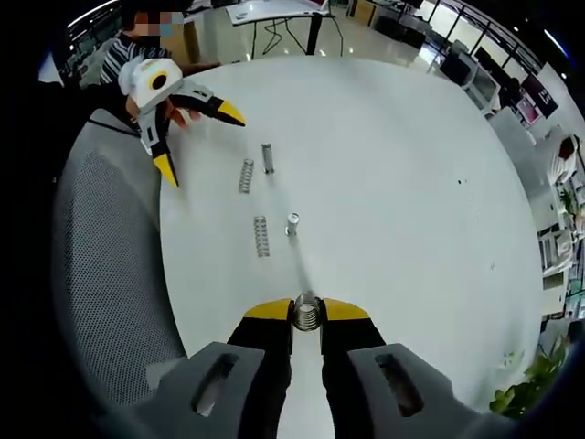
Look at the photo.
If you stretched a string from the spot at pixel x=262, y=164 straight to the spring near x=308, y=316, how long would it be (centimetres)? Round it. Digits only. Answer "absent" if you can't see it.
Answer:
24
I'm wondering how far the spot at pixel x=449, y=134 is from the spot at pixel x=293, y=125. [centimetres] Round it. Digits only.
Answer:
43
